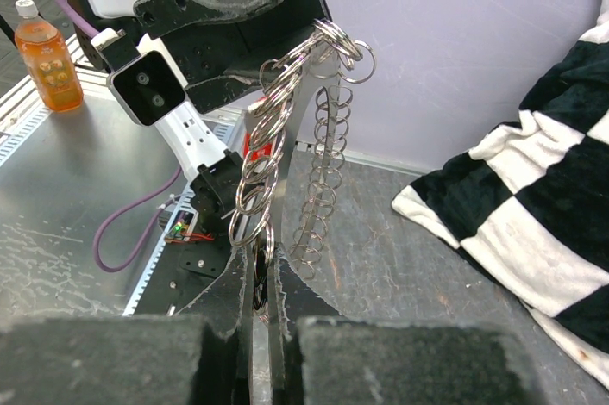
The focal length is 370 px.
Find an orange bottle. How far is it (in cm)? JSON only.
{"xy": [47, 65], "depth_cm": 68.7}
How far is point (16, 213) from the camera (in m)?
0.61
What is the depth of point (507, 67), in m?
0.63
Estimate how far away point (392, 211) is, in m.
0.69
